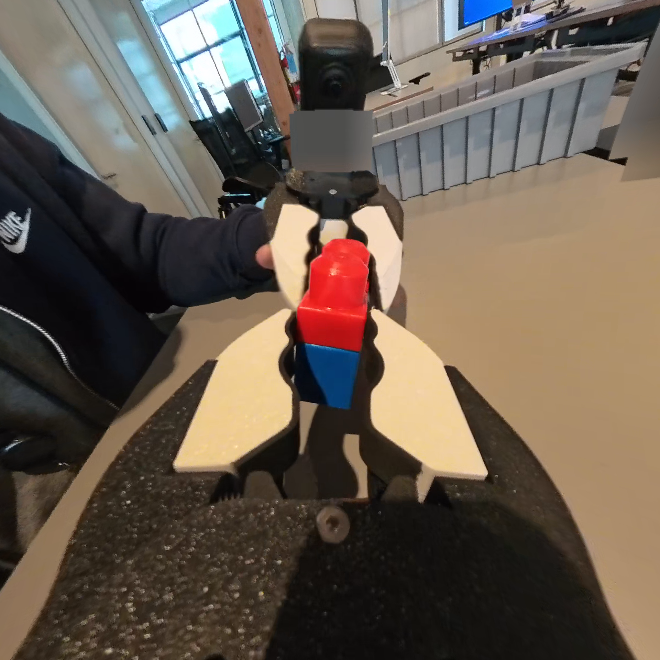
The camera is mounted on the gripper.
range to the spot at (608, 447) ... 14 centimetres.
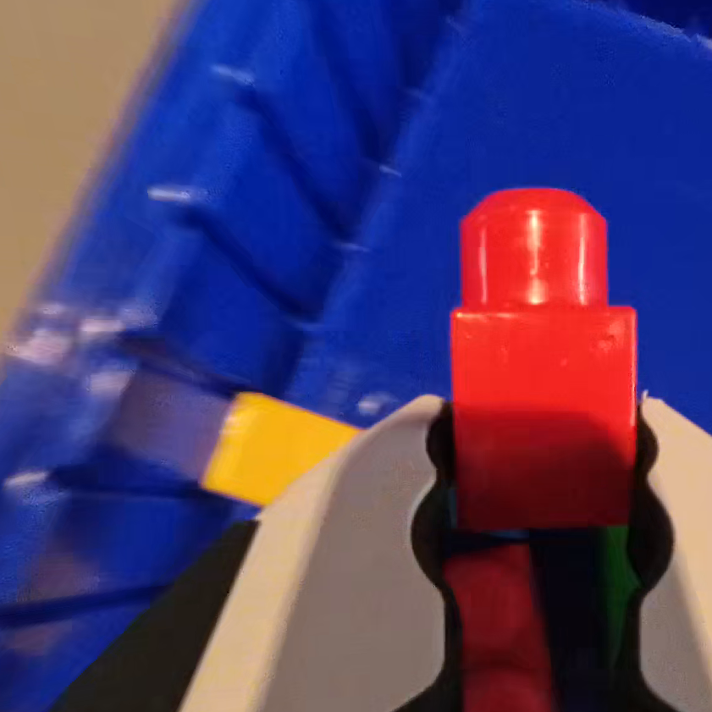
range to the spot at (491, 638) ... 18 centimetres.
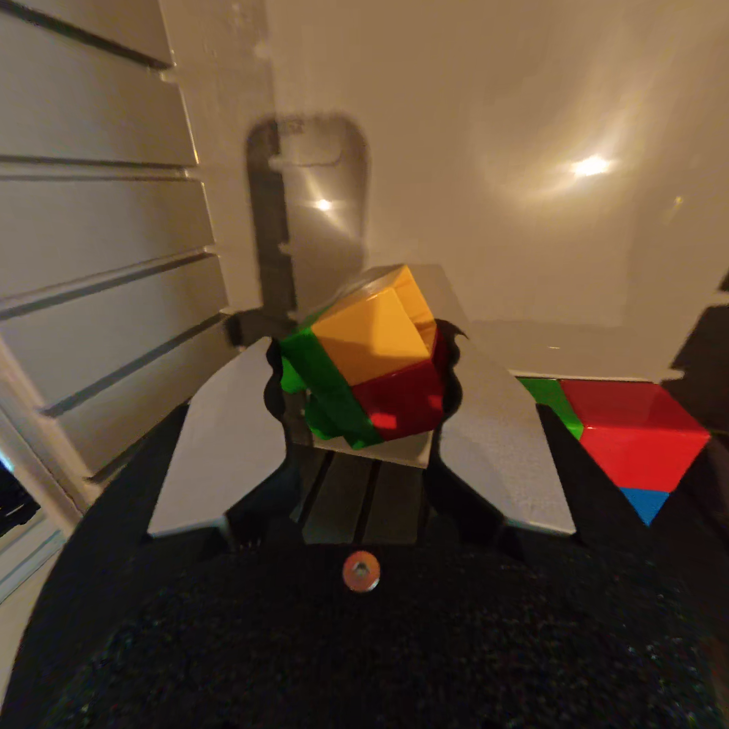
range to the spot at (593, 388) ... 13 centimetres.
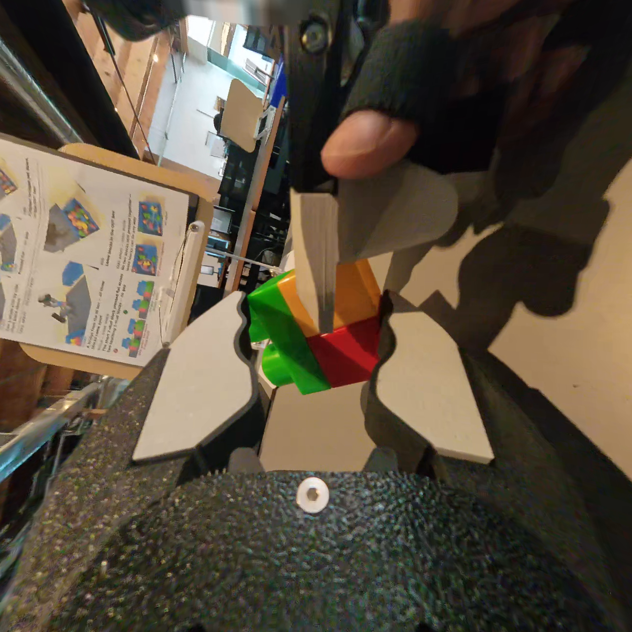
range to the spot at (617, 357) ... 8 centimetres.
